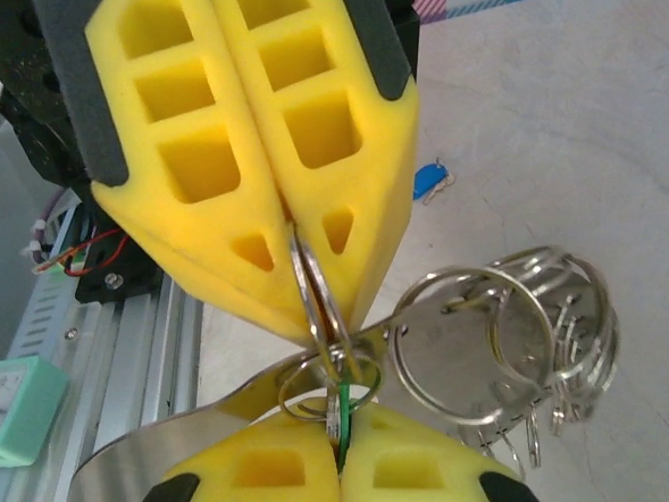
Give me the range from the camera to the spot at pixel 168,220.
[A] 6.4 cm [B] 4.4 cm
A
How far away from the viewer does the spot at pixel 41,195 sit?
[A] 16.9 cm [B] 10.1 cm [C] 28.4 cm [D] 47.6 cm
D
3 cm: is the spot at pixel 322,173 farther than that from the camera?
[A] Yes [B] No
A
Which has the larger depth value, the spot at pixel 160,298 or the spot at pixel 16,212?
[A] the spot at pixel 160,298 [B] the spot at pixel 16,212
B
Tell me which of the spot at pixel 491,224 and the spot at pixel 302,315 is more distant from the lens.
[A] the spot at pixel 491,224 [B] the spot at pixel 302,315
A
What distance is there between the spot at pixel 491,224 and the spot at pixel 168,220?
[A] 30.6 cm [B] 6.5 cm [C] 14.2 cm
A
